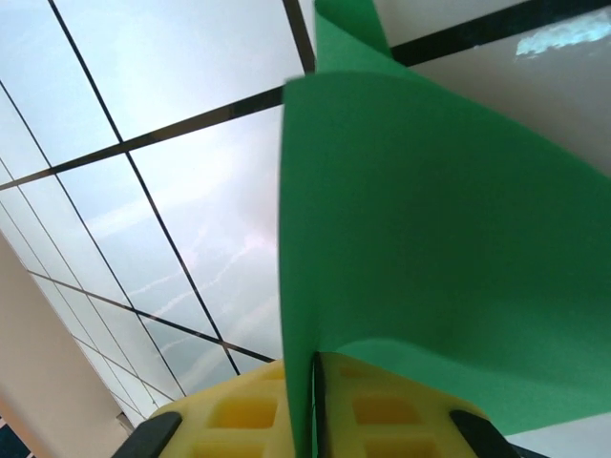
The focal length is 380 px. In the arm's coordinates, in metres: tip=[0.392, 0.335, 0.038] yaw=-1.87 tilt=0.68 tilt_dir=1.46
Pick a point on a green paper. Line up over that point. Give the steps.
Green paper: at (430, 239)
Where the gripper would land: (339, 343)
Offset right in the image ≈ 0.017 m
Offset up in the image ≈ 0.037 m
Image right, in the arm's axes = (cos(yaw), sin(yaw)) = (cos(-1.87), sin(-1.87)) = (-0.295, -0.956)
Image up, in the arm's axes = (-sin(yaw), cos(yaw)) = (0.956, -0.295)
Move = offset right * image right + offset up * image up = 0.017 * (-0.295, -0.956) + 0.037 * (0.956, -0.295) = (0.030, -0.027) m
Goal = tip + move = (0.392, 0.335) + (0.030, -0.027) = (0.422, 0.308) m
Length of the move = sqrt(0.030^2 + (-0.027)^2) = 0.040 m
Lined up before the move (within 0.02 m)? 0.040 >= 0.02, so no
